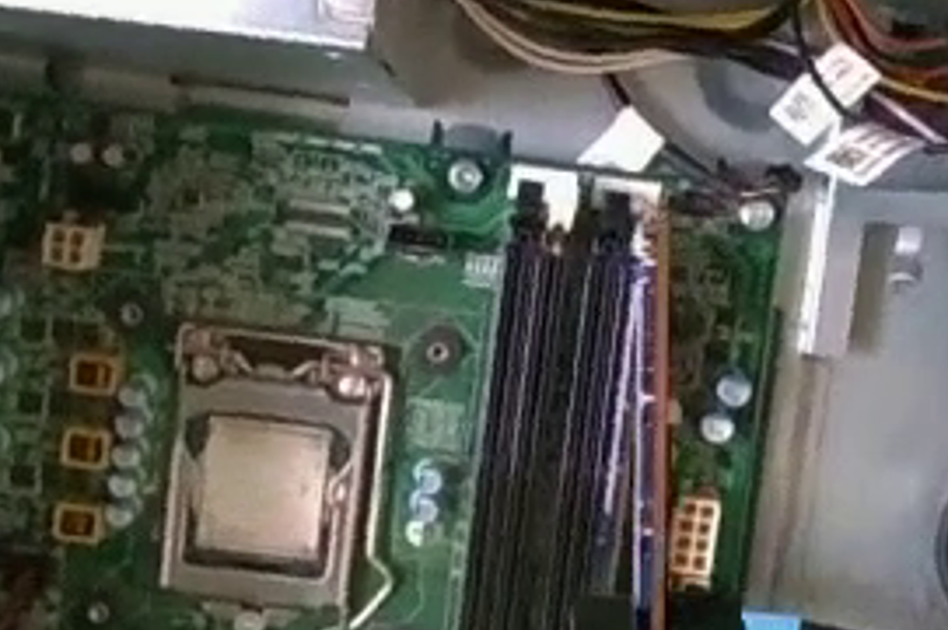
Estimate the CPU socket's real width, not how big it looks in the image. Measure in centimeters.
5.0
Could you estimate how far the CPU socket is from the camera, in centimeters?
33.7
